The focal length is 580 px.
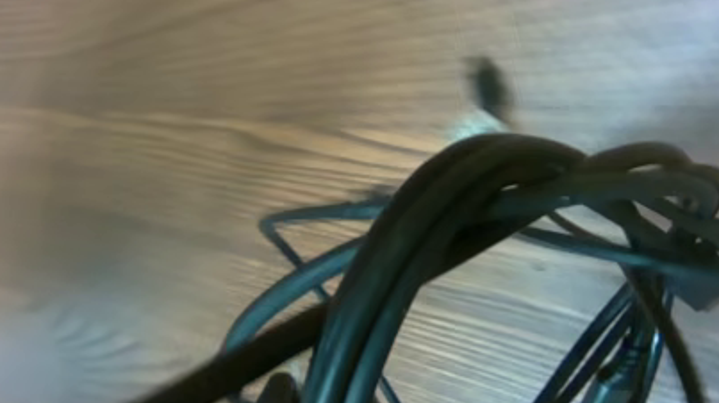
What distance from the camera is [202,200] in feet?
1.19

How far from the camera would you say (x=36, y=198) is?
461 millimetres

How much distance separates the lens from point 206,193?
35.9cm

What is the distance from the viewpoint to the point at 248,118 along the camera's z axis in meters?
0.33

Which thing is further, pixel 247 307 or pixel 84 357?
pixel 84 357

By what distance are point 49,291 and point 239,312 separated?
0.21 m

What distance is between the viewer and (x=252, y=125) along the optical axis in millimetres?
333

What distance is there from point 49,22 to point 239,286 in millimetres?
257

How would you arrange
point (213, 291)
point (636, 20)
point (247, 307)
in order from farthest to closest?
point (213, 291) > point (247, 307) > point (636, 20)

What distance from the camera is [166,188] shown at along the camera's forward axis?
0.38 meters

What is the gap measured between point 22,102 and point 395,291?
0.48m

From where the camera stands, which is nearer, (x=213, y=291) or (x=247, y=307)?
(x=247, y=307)

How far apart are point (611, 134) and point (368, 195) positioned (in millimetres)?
118

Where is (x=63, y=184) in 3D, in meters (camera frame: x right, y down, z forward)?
(-0.230, -0.013, 0.439)

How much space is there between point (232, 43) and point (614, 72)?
8.10 inches

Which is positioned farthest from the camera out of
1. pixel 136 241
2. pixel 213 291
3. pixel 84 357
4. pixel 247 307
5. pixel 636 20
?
pixel 84 357

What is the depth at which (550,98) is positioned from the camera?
248 mm

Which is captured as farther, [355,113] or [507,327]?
[355,113]

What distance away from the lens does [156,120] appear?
374 millimetres

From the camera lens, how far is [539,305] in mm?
261

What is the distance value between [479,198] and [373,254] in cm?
1.9

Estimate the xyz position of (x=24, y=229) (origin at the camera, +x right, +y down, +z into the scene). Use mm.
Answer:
(-284, 23, 476)

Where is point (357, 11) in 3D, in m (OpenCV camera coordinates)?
(-0.001, -0.095, 0.289)
